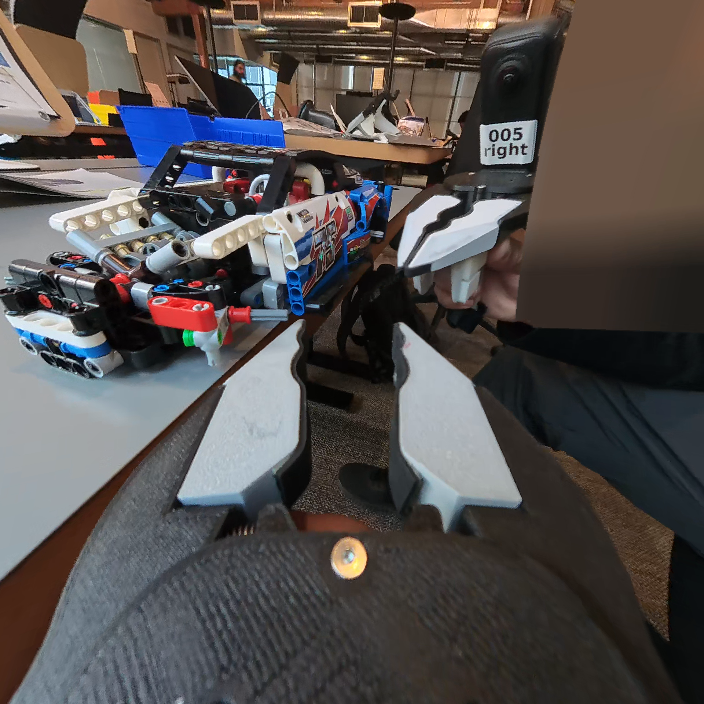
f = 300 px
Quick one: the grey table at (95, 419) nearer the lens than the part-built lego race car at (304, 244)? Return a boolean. true
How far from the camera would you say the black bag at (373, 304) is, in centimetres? 92.4 cm
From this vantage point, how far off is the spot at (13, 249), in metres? 0.201 m
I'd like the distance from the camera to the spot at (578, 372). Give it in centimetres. 34.1 cm
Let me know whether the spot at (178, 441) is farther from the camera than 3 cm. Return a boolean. true
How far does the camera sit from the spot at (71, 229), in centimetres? 12.7 cm
